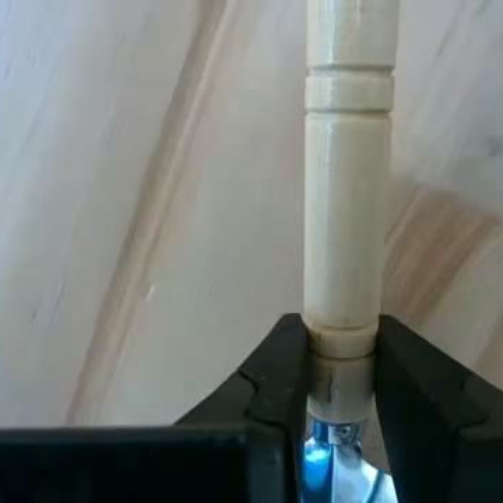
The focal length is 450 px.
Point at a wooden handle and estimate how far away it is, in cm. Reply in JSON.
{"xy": [352, 25], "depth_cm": 7.7}
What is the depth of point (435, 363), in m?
0.08
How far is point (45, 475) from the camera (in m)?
0.04
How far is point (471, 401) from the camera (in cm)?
6.5
